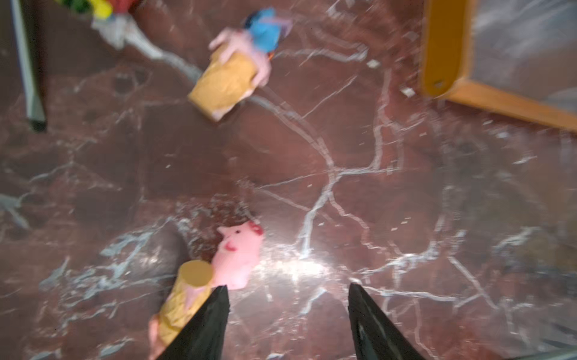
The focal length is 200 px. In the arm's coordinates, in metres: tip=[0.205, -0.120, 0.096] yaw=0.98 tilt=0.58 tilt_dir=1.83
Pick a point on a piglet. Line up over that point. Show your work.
Piglet: pixel (235, 260)
Where the gripper would land: (258, 251)
Offset right in the picture ~ -0.017 m
Offset up in the picture ~ -0.002 m
Picture right, in the arm's axes = (cos(yaw), sin(yaw)) = (cos(0.98), sin(0.98)) = (0.557, 0.830)
Picture up, in the arm's axes = (-sin(yaw), cos(yaw)) = (-0.830, 0.557)
Move = offset right * picture right + offset up * picture up = -0.017 * (0.557, 0.830) + (-0.002) * (-0.830, 0.557) = (-0.008, -0.015) m
Goal = tip + move = (0.205, -0.120) + (-0.008, -0.015) = (0.197, -0.135) m
Length of the move = sqrt((-0.008)**2 + (-0.015)**2) = 0.017 m
Lined up already (within 0.02 m)? 0.017 < 0.02, so yes
